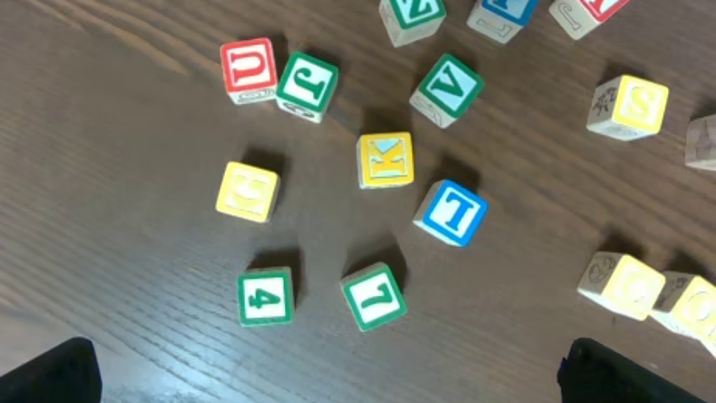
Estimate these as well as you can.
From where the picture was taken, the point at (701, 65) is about 0.348 m away.
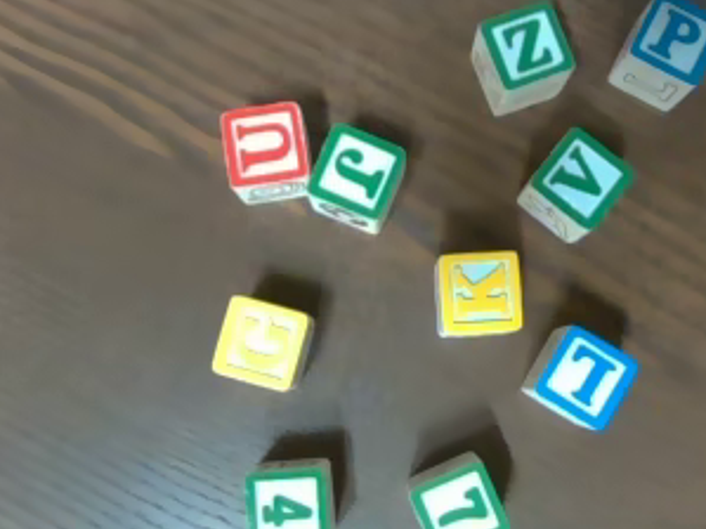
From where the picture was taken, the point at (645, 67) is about 0.297 m away.
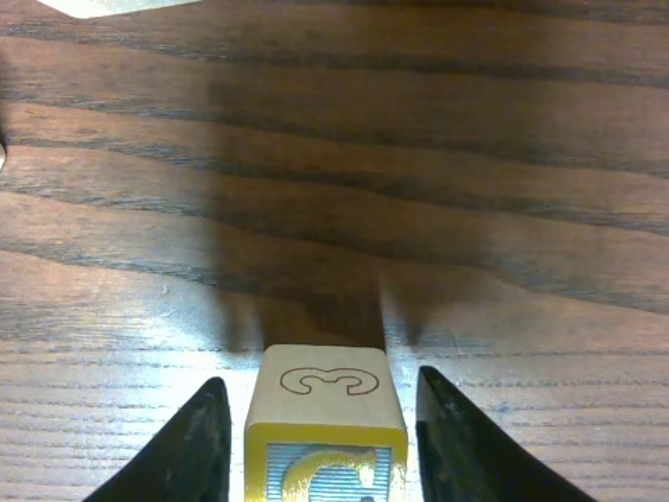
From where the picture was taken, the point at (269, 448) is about 0.079 m away.
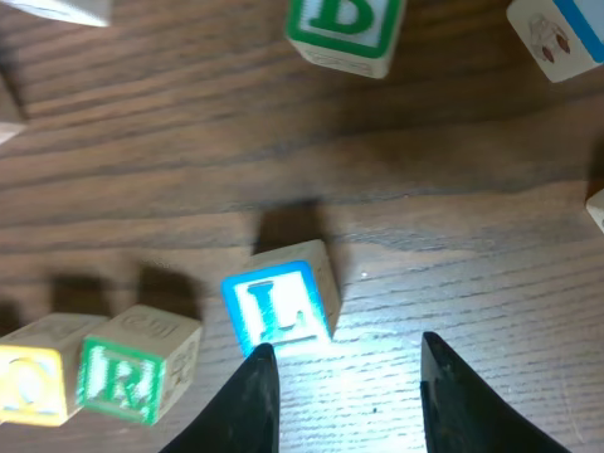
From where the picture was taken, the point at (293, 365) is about 0.167 m away.
